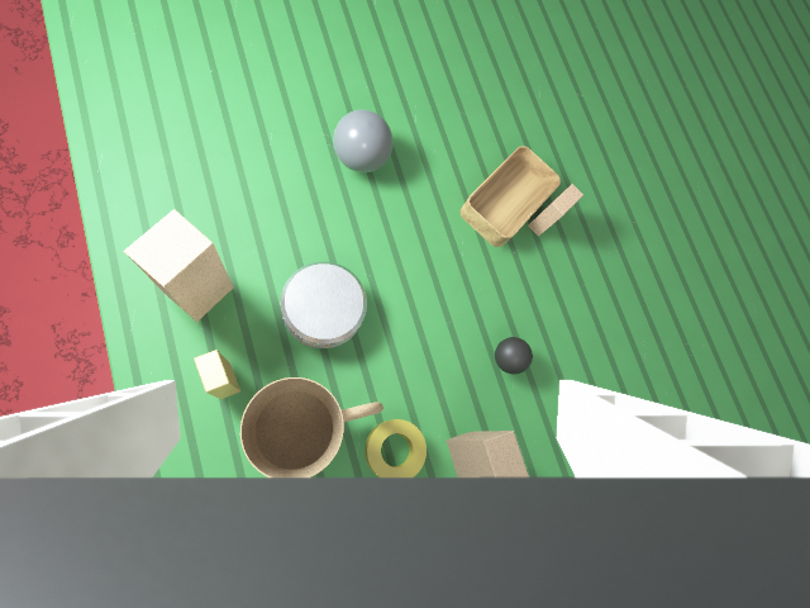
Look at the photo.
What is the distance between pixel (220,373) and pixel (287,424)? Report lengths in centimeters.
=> 10.2 cm
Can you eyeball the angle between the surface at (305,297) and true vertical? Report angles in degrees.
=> 90 deg
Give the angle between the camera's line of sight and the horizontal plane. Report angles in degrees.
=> 71 deg
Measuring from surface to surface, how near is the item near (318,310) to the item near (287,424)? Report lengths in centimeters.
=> 4.4 cm
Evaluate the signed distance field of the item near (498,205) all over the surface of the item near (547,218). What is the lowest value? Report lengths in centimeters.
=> 0.6 cm
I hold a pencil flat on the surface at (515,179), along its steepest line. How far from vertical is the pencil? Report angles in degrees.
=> 90 deg
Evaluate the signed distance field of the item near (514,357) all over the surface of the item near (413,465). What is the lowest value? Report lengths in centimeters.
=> 11.0 cm
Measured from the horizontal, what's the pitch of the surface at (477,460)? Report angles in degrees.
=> 90 deg
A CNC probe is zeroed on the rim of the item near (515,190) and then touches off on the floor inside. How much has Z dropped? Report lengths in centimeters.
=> 2.7 cm
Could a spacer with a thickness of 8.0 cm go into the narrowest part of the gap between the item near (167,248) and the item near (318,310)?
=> no
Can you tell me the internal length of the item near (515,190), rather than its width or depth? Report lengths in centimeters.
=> 11.1 cm
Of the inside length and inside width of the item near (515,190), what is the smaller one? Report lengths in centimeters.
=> 6.3 cm
